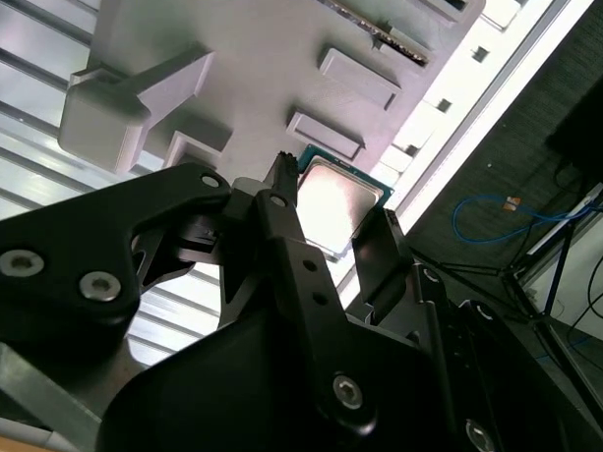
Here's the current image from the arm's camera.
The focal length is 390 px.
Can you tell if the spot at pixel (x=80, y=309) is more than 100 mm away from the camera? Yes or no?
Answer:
no
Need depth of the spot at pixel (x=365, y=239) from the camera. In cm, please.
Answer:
Maybe 15.6 cm.
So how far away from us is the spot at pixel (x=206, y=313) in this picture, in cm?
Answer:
About 40.3 cm.
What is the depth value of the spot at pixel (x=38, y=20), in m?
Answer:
Around 0.265 m.
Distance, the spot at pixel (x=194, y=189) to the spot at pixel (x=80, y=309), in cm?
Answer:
Roughly 4.8 cm.
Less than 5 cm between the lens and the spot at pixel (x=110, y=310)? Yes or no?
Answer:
no
